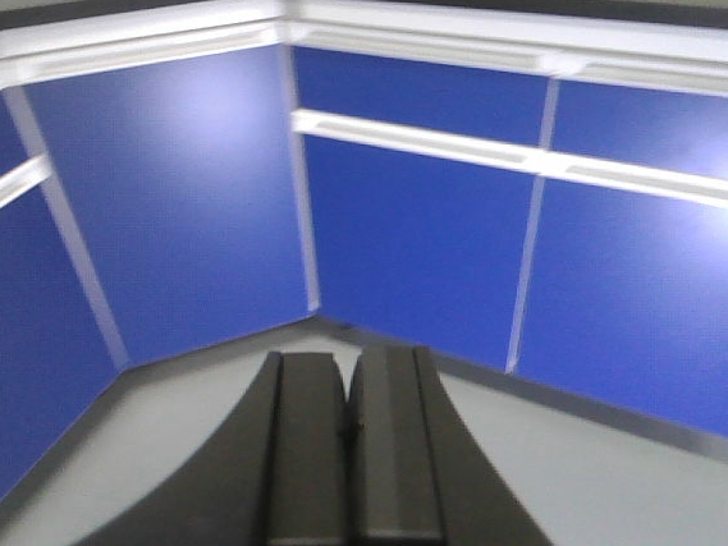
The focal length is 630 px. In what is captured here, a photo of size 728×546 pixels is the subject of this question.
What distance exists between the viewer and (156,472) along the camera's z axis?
3.786ft

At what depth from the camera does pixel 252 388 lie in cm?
10.5

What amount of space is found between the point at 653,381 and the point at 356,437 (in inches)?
42.91

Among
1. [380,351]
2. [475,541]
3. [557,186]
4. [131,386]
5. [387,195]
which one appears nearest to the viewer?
[475,541]

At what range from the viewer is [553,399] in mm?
1225

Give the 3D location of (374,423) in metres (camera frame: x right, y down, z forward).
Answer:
(0.001, 0.022, 0.094)

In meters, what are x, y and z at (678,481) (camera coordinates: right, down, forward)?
(0.519, 0.343, 1.089)

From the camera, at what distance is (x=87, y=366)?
110.5 cm

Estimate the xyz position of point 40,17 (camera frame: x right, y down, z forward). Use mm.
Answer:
(-413, -327, 780)

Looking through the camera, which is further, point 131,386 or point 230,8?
point 131,386

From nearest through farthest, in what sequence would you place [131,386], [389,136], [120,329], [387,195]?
[389,136]
[387,195]
[120,329]
[131,386]

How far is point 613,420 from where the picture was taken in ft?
3.89

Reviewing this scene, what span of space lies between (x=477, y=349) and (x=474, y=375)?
3.99 inches

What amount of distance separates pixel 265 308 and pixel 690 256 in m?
0.74

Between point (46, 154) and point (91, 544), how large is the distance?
3.116 feet

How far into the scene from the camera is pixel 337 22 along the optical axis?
2.909 ft

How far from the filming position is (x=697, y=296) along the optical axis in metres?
0.93

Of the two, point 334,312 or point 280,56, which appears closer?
point 280,56

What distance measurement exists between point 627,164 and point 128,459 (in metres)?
0.98

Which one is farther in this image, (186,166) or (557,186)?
(186,166)

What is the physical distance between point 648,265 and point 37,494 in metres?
1.08

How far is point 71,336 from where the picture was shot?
1045mm

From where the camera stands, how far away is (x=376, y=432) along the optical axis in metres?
0.09
